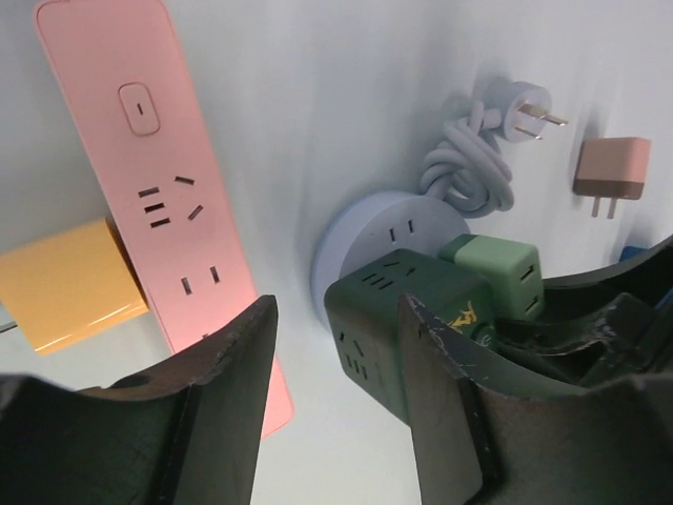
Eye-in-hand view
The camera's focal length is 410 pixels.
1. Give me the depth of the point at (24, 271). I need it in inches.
~5.8 in
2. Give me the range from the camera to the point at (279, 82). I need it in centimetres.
~20.1 cm
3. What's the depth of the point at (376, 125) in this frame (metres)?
~0.233 m
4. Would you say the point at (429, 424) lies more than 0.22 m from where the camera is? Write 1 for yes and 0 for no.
0
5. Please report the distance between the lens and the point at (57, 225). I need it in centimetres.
~17.0 cm
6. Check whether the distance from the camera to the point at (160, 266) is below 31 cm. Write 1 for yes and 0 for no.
1
